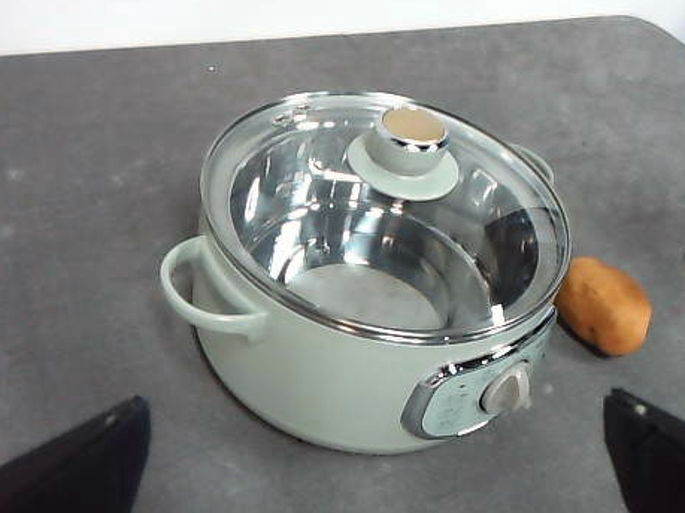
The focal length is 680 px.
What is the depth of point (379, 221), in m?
0.545
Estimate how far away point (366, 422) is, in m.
0.404
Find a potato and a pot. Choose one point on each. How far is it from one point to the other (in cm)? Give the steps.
Potato: at (603, 306), depth ≈ 54.4 cm
Pot: at (378, 255), depth ≈ 56.5 cm
Offset in the image plane ≈ 18.5 cm
Depth offset = 56.5 - 54.4 = 2.1 cm
Distance = √(offset in the image plane² + depth offset²) = √(18.5² + 2.1²) = 18.6 cm
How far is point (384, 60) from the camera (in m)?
0.854
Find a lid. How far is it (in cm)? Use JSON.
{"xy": [382, 216], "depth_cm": 54.2}
